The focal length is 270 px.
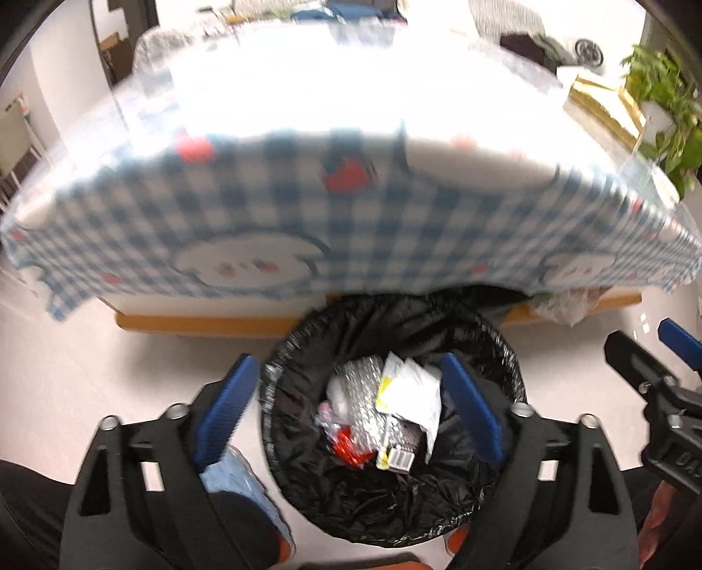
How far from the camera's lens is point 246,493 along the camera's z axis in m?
0.336

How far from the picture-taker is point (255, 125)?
105 mm

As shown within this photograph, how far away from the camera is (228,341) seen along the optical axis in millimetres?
518

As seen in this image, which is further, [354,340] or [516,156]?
[354,340]

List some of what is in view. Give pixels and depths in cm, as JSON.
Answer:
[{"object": "black-lined bin", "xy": [307, 350], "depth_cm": 28.1}]

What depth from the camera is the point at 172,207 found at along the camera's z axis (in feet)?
0.430

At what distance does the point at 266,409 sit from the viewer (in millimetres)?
230

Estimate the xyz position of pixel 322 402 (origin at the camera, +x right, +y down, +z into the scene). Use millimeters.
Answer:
(-44, 189, 418)

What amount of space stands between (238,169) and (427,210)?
10.7cm

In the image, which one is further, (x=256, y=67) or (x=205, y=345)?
(x=205, y=345)

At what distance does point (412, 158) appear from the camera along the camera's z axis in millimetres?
117

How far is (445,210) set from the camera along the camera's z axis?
0.149m

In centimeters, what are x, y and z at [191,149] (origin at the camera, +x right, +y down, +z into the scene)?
(-7.7, -6.8, 10.4)

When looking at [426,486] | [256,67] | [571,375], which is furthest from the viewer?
[571,375]

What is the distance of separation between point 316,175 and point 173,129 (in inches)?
3.64

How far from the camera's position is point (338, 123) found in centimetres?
10.7

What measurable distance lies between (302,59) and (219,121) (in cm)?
13.1

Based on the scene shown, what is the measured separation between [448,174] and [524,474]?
0.133 m
